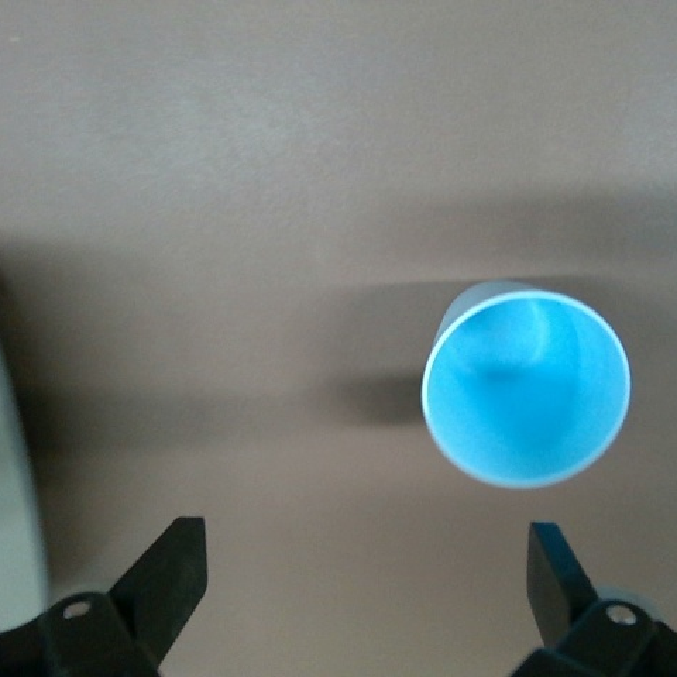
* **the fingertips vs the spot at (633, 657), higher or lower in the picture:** higher
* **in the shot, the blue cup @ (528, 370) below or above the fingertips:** above
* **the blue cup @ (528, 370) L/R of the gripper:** right
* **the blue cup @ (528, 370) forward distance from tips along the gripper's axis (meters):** 0.118
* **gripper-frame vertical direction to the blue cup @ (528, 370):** up
